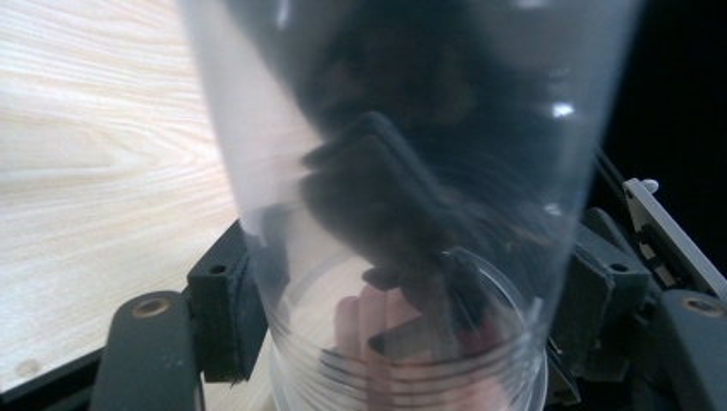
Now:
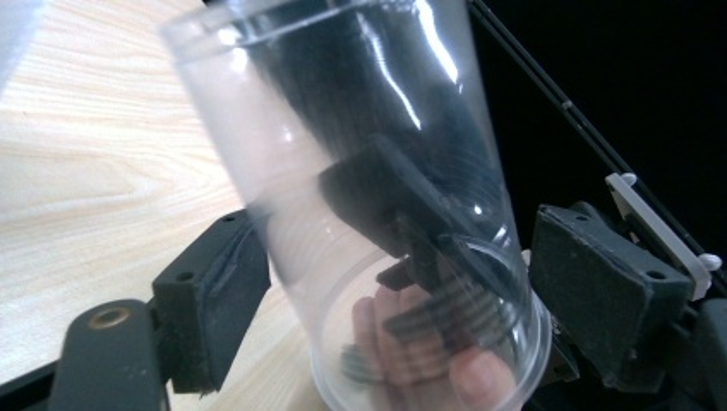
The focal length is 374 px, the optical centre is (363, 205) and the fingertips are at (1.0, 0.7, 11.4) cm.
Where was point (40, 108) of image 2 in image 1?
[11, 67]
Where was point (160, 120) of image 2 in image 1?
[145, 91]
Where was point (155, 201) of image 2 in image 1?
[135, 176]
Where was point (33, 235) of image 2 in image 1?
out of view
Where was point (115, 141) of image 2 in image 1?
[94, 109]
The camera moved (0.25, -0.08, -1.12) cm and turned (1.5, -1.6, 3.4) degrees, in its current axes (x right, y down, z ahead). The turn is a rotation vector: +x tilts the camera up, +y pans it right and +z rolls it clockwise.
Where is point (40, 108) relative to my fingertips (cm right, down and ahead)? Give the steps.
Same point in image 1: (11, 67)
Lens distortion: small, but there's too little parallax to triangulate reliably
Depth ≈ 20.7 cm
Right of the camera ≈ -18.1 cm
Down from the camera ≈ -5.5 cm
From the fingertips = (right, down, depth) − fingertips = (-18.1, -5.5, 20.7) − (1.0, 0.7, 11.4) = (-19.1, -6.2, 9.3) cm
Between the fingers? no
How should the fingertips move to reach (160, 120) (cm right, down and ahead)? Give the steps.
Same point in image 1: (145, 91)
Lens distortion: small
Without the rotation = (145, 91) rotated by (-1.5, 1.6, -3.4) degrees = (154, 116)
Disparity in x = 154 − 160 = -6 px, too small to triangulate
Depth ≈ 28.5 cm
Right of the camera ≈ -15.7 cm
Down from the camera ≈ -6.6 cm
From the fingertips = (right, down, depth) − fingertips = (-15.7, -6.6, 28.5) − (1.0, 0.7, 11.4) = (-16.7, -7.3, 17.1) cm
Between the fingers? no
